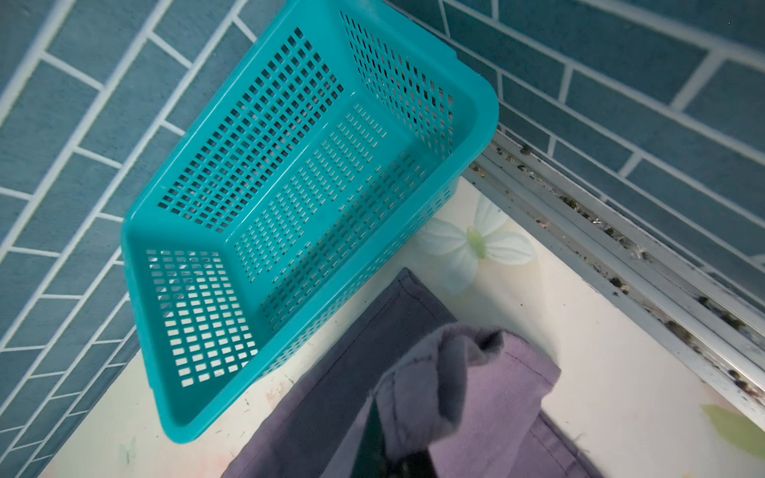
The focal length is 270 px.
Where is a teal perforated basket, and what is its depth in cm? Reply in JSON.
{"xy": [336, 138], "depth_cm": 34.9}
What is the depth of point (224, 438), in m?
0.331
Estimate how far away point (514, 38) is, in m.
0.194
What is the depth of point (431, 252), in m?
0.274
